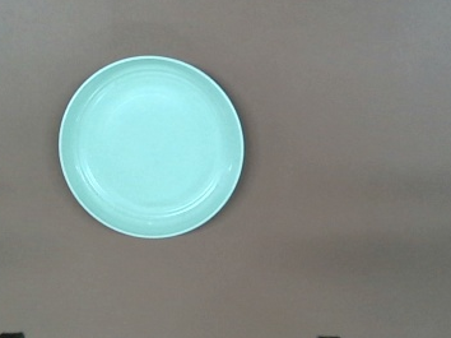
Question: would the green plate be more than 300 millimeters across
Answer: No

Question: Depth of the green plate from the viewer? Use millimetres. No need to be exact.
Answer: About 549 millimeters

